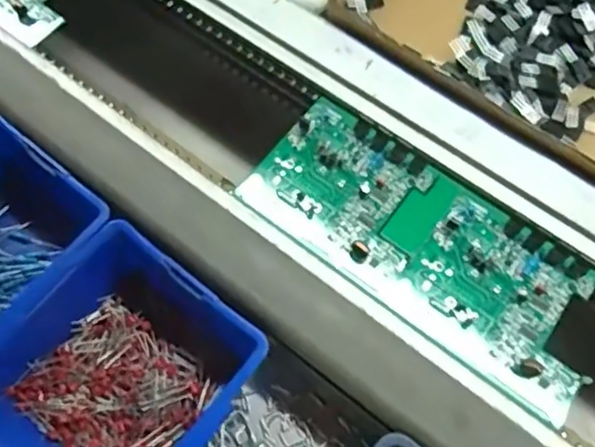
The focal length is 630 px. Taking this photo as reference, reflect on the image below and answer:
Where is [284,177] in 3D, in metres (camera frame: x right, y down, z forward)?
(-0.009, -0.029, 0.397)

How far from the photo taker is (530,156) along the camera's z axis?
15.99 inches

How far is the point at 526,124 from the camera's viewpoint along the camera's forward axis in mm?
397

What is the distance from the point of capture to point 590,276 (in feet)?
1.27

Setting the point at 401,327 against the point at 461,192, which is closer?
the point at 401,327

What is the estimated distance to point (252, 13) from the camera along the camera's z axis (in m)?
0.45

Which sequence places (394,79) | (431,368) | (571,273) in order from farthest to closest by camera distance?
(394,79) > (571,273) > (431,368)

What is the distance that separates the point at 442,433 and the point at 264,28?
0.938ft

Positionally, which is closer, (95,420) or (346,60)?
(95,420)

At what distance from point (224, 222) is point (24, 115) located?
0.16 metres

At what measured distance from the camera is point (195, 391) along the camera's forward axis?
0.38 meters

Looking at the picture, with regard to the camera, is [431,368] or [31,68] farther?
[31,68]

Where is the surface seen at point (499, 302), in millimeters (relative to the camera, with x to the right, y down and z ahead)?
(116, 45, 376)

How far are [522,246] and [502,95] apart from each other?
10.2cm

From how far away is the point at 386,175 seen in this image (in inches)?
15.90

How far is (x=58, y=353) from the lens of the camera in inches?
14.75

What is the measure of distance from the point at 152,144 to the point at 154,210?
0.05 meters

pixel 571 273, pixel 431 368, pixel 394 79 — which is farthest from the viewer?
pixel 394 79

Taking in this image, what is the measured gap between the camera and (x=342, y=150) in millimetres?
408

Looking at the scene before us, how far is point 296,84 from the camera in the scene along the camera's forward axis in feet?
1.42

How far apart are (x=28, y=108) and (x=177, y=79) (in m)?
0.13

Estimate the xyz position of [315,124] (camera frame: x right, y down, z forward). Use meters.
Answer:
(0.012, -0.066, 0.412)
